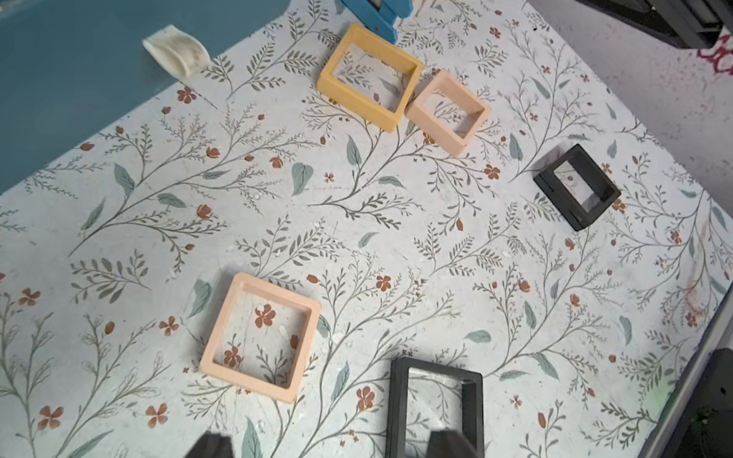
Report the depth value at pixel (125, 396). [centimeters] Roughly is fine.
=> 26
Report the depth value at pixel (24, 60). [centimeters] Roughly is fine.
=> 12
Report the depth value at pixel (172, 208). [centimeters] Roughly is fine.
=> 31
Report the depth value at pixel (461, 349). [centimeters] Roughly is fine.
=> 37
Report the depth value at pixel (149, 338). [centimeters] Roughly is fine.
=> 28
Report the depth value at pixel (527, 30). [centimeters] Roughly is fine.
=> 58
